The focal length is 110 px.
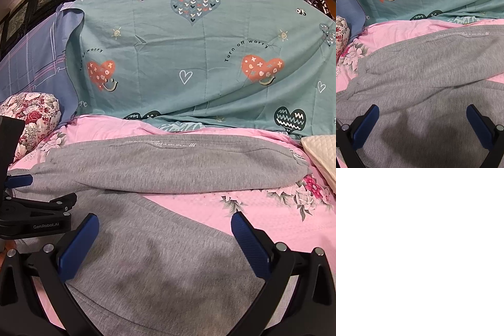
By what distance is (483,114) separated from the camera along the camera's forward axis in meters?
0.141

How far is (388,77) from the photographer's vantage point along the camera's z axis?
186 millimetres

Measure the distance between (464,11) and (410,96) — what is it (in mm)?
441

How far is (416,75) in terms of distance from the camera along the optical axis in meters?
0.189

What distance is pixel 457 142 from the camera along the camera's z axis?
12.7cm

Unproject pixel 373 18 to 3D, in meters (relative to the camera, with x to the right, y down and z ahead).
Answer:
(-0.263, -0.351, 0.472)

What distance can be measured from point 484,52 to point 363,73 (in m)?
0.274

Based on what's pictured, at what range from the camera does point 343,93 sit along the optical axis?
0.588 feet

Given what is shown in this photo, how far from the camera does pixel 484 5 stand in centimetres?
32.5

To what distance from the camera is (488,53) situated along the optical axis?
0.181 m

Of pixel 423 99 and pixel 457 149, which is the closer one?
pixel 457 149

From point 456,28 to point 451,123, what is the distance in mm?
267

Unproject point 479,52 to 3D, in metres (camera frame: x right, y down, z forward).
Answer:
(0.126, -0.063, 0.195)

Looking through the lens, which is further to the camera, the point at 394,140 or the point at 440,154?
the point at 394,140

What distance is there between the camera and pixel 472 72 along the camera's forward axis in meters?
0.163

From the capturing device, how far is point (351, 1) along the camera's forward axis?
1.020ft

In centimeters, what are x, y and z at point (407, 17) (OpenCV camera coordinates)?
(-5.9, -30.6, 43.0)

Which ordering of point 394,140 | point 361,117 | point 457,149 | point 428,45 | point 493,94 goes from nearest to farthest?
point 361,117 → point 457,149 → point 394,140 → point 493,94 → point 428,45

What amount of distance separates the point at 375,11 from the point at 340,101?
1.661 feet

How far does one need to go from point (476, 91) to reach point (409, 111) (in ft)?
0.404

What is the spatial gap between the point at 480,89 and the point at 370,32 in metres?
0.458

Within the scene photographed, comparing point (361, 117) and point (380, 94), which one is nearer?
point (361, 117)

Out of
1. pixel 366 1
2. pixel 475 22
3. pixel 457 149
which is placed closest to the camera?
pixel 457 149
